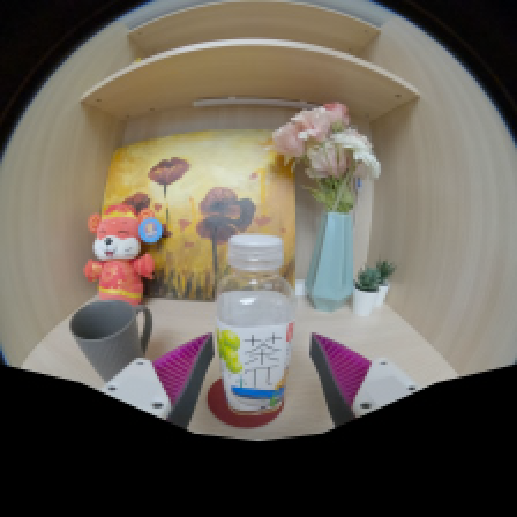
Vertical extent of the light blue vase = 19.5 cm.
